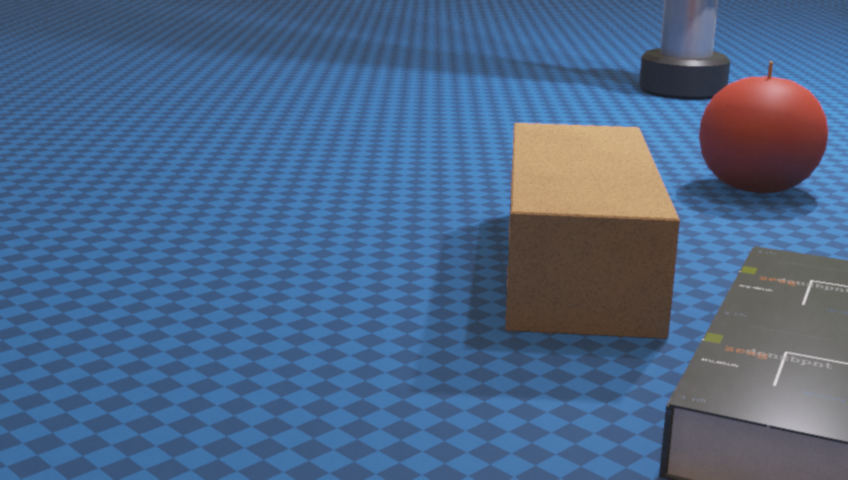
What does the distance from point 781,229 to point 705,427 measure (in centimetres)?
29.9

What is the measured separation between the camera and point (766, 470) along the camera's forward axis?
35.7 centimetres

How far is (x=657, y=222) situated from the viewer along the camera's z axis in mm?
464

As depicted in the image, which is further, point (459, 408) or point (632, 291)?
point (632, 291)

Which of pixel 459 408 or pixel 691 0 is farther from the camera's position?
pixel 691 0

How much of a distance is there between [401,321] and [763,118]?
292 mm

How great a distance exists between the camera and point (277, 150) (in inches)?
30.76

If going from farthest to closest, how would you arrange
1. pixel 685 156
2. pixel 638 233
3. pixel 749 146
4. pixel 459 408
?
pixel 685 156 → pixel 749 146 → pixel 638 233 → pixel 459 408

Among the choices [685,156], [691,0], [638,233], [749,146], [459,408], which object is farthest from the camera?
[691,0]

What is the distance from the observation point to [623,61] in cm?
116.4

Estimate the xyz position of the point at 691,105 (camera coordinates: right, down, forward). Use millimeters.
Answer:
(232, -117, 955)

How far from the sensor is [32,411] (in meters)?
0.408

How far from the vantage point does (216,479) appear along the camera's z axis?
1.201 ft

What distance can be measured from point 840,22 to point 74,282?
1.252 metres

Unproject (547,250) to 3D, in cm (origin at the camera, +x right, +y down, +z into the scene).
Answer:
(5.3, 0.5, 47.2)

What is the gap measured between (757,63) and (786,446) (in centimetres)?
88.6

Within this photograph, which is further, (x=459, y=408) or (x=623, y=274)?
(x=623, y=274)

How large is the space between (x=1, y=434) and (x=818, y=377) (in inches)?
11.39

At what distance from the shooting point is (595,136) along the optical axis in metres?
0.601

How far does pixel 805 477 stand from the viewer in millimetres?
353

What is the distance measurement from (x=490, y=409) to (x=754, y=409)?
3.97 inches

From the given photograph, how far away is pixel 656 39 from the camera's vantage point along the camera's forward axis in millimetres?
1317

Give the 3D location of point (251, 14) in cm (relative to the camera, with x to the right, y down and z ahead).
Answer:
(-22.9, -30.0, 146.2)
